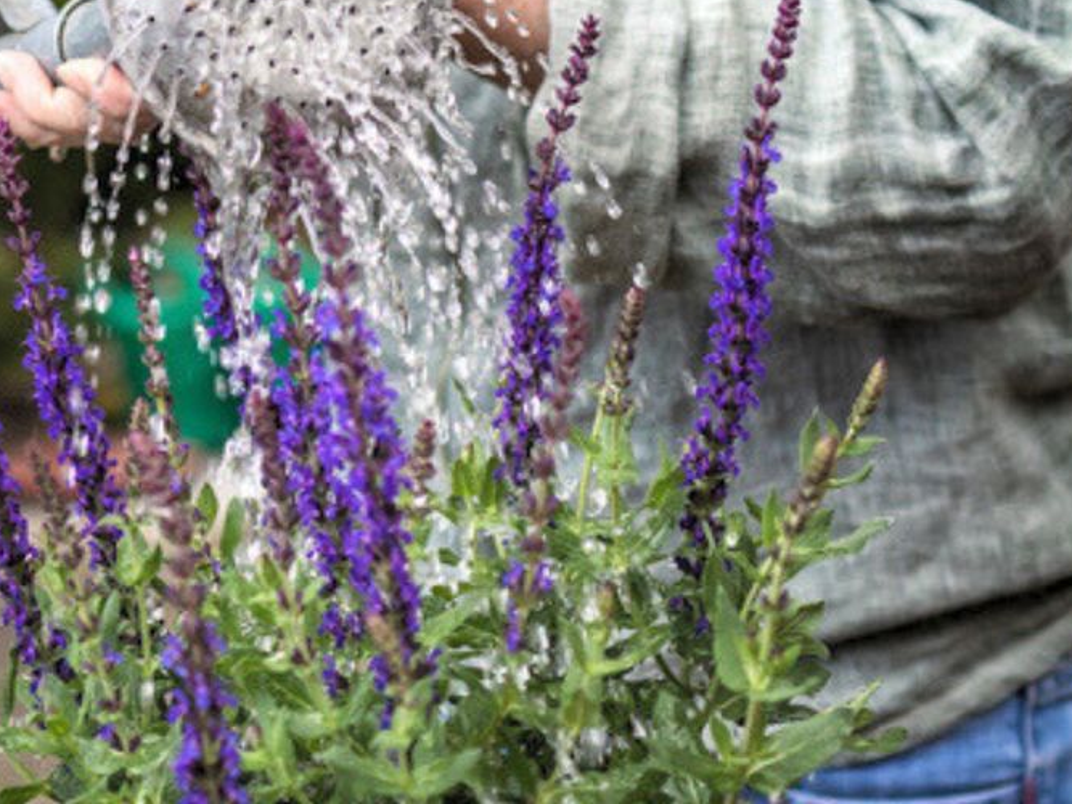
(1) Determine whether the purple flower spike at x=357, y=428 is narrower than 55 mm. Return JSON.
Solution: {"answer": true}
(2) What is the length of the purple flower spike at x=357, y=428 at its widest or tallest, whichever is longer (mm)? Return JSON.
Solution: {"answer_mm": 180}
